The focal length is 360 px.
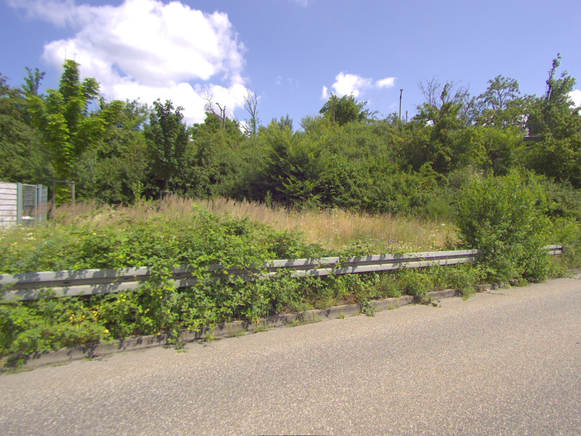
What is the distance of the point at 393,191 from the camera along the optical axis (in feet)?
65.3

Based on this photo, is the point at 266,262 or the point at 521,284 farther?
the point at 521,284

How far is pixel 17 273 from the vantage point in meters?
4.05

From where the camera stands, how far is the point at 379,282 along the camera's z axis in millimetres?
6863

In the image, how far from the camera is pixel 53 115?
32.5ft

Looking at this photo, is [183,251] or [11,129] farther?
[11,129]

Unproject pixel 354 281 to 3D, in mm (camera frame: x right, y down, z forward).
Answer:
(1201, 1156, 6727)

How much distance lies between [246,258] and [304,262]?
3.75 ft

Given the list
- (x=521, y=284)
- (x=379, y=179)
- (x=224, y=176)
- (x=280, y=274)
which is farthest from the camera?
(x=224, y=176)

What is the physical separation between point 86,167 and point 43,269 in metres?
22.8

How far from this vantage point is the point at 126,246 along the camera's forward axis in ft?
15.9

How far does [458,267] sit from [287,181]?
44.3 feet

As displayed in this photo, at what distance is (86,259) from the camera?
16.0ft

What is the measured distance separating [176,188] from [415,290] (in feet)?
58.8

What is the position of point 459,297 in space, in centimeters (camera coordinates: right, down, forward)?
(338, 152, 709)

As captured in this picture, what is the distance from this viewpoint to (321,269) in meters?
6.33

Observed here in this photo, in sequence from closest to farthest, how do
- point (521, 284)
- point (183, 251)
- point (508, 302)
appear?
1. point (183, 251)
2. point (508, 302)
3. point (521, 284)

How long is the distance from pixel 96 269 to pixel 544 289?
8900 millimetres

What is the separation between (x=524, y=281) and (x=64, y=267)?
1007cm

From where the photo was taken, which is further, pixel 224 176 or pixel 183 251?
pixel 224 176

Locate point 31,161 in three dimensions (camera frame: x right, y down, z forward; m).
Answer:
(-19.71, -4.12, 27.44)

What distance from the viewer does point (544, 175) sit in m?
22.2

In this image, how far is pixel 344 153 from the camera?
25.3m
